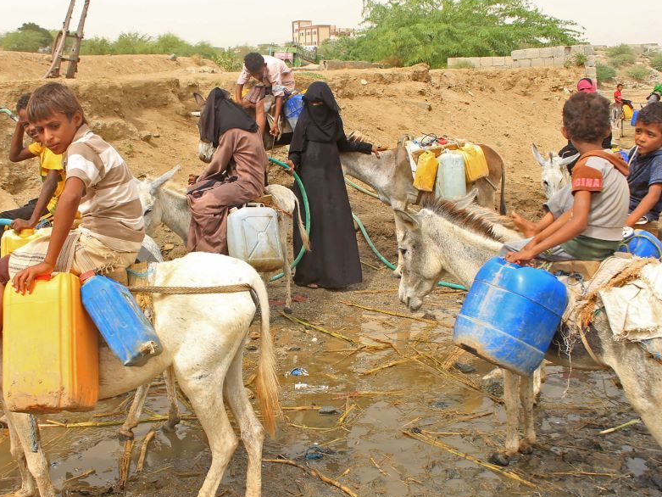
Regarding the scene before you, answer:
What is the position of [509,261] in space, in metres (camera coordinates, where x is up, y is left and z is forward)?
(-0.08, -1.06, 4.13)

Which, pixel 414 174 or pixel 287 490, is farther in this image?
pixel 414 174

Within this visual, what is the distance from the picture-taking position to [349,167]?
9.80 metres

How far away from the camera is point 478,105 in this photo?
16431 mm

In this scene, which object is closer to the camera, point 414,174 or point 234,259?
point 234,259

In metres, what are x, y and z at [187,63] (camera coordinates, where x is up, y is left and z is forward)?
(6.07, 4.70, 22.12)

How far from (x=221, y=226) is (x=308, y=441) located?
2.67 metres

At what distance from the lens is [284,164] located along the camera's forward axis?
8555 millimetres

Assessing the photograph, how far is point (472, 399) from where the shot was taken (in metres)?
5.85

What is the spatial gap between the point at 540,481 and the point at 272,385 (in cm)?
192

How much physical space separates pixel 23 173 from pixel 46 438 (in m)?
4.70

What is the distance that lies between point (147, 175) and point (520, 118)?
1089cm

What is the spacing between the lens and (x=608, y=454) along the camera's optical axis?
16.4 ft

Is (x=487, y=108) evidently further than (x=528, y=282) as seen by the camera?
Yes

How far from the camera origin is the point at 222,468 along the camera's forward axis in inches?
160

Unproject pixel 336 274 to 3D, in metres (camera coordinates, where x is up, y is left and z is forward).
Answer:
(-0.33, -0.07, 8.79)

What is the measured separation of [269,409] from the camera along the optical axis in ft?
14.2

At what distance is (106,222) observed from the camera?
12.6ft

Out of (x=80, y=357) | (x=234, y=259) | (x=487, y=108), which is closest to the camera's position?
(x=80, y=357)

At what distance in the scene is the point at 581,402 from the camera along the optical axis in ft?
19.1

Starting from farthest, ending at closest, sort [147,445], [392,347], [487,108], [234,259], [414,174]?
[487,108]
[414,174]
[392,347]
[147,445]
[234,259]

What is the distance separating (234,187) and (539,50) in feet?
46.7

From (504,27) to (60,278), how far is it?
21.0m
